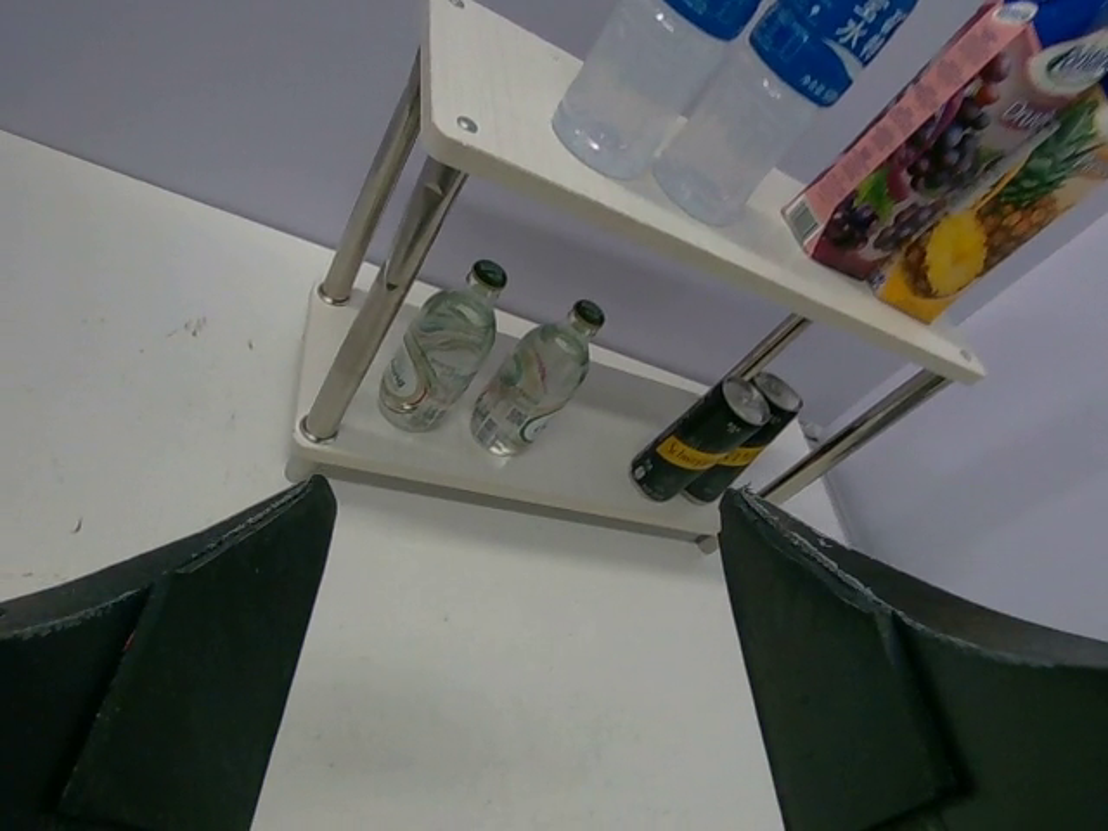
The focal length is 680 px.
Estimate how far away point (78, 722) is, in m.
0.071
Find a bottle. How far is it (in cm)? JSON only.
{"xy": [544, 371], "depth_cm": 54.5}
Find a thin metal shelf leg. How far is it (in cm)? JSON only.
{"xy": [440, 182], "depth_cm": 37.4}
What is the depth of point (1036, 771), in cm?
5.6
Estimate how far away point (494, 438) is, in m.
0.601
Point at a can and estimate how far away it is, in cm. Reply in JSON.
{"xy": [733, 411], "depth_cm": 59.5}
